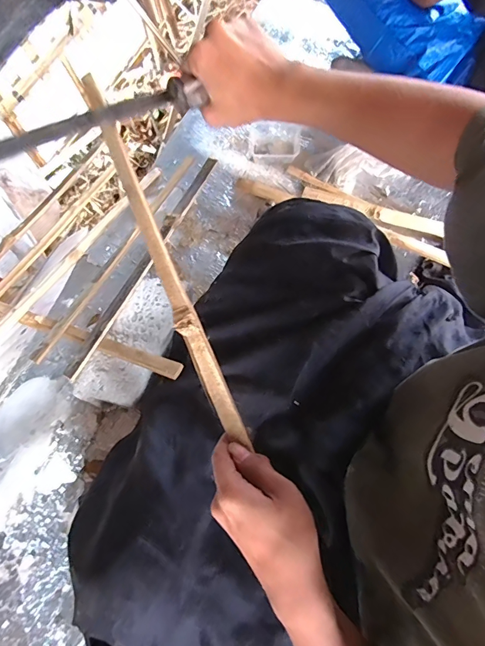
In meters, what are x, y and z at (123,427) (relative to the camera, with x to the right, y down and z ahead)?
(-0.208, 0.183, 0.681)

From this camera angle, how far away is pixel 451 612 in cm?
24.1

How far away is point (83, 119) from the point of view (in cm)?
37.2

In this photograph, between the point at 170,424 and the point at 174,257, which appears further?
the point at 174,257

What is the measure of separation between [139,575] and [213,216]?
0.637 m

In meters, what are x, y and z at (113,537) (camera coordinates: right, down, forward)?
(-0.154, 0.257, 0.467)

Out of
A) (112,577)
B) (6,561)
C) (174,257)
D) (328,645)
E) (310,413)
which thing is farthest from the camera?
(174,257)

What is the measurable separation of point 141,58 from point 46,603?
1.755 meters

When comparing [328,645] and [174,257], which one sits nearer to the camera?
[328,645]

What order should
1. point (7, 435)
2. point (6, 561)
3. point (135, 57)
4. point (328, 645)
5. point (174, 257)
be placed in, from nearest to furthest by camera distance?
point (328, 645)
point (6, 561)
point (7, 435)
point (174, 257)
point (135, 57)

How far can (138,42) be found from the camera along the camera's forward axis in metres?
1.458

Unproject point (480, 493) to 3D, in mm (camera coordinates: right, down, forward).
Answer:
(151, 109, 248)

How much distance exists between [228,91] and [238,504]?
1.247ft

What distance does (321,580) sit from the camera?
304mm

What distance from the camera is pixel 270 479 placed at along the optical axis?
33.4 cm

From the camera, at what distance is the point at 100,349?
0.620m

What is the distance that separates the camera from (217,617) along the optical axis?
0.430m

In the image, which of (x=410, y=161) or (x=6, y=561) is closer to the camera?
(x=410, y=161)

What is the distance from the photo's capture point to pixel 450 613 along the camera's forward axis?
0.241 metres

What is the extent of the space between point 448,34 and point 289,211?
45.3 cm

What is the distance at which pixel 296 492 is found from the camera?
13.16 inches

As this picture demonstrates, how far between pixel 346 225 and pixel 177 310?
0.286 m

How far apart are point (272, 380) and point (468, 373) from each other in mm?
269
